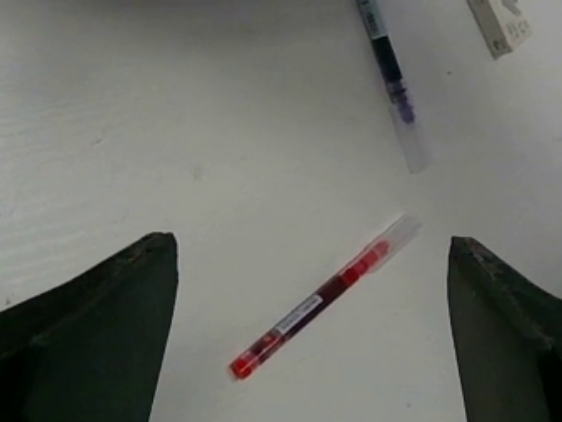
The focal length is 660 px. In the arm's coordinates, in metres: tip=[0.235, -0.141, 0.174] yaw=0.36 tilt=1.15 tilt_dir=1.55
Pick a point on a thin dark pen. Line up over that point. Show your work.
Thin dark pen: pixel (381, 54)
Going straight down, the gripper lands at: (73, 254)
Offset right in the image: about 0.168 m
Offset up in the image: about 0.119 m
Image right, in the arm's axes = (cos(yaw), sin(yaw)) = (cos(0.36), sin(0.36)) = (0.936, 0.352)
Image up, in the arm's axes = (-sin(yaw), cos(yaw)) = (-0.352, 0.936)
Move = offset right * image right + offset up * image up = 0.168 * (0.936, 0.352) + 0.119 * (-0.352, 0.936) = (0.115, 0.171) m
New position = tip + move = (0.235, -0.141) + (0.115, 0.171) = (0.350, 0.030) m
Distance to move = sqrt(0.115^2 + 0.171^2) = 0.206 m
Lined up before moving (within 0.02 m)? 0.206 >= 0.02, so no
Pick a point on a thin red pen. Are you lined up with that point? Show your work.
Thin red pen: pixel (317, 304)
Going straight down, the gripper lands at: (73, 254)
Offset right in the image: about 0.125 m
Offset up in the image: about -0.025 m
Image right, in the arm's axes = (cos(yaw), sin(yaw)) = (cos(0.36), sin(0.36)) = (0.936, 0.352)
Image up, in the arm's axes = (-sin(yaw), cos(yaw)) = (-0.352, 0.936)
Move = offset right * image right + offset up * image up = 0.125 * (0.936, 0.352) + (-0.025) * (-0.352, 0.936) = (0.126, 0.021) m
New position = tip + move = (0.235, -0.141) + (0.126, 0.021) = (0.361, -0.120) m
Distance to move = sqrt(0.126^2 + 0.021^2) = 0.128 m
Lined up (within 0.02 m)? 0.128 >= 0.02, so no
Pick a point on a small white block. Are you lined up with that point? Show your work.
Small white block: pixel (497, 12)
Going straight down, the gripper lands at: (73, 254)
Offset right in the image: about 0.262 m
Offset up in the image: about 0.164 m
Image right, in the arm's axes = (cos(yaw), sin(yaw)) = (cos(0.36), sin(0.36)) = (0.936, 0.352)
Image up, in the arm's axes = (-sin(yaw), cos(yaw)) = (-0.352, 0.936)
Move = offset right * image right + offset up * image up = 0.262 * (0.936, 0.352) + 0.164 * (-0.352, 0.936) = (0.188, 0.246) m
New position = tip + move = (0.235, -0.141) + (0.188, 0.246) = (0.423, 0.105) m
Distance to move = sqrt(0.188^2 + 0.246^2) = 0.310 m
Lined up (within 0.02 m)? 0.310 >= 0.02, so no
